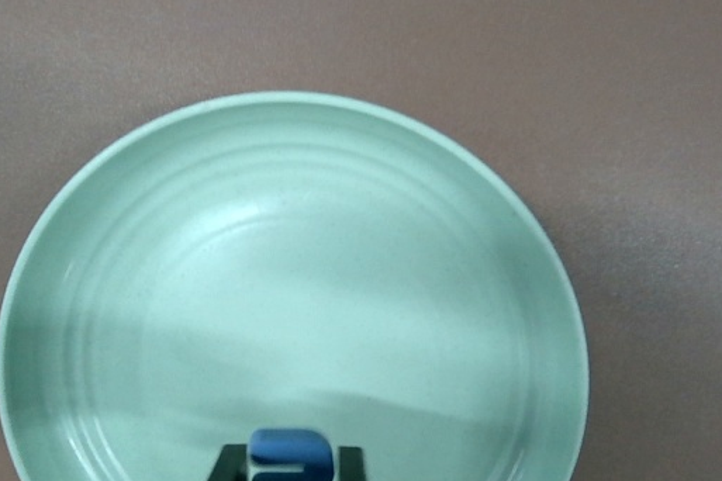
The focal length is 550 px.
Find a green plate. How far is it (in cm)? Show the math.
Position in the image: (275, 259)
Edge pixels: (5, 303), (582, 325)
Span in pixels = sqrt((582 - 5)**2 + (325 - 303)**2) = 577 px
Actual span ~ 18.8 cm
Depth = focal length * actual span / span in pixels = 550 * 18.8 / 577 = 17.9 cm
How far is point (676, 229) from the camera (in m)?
0.195
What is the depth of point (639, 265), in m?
0.197
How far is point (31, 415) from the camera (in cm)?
19.4
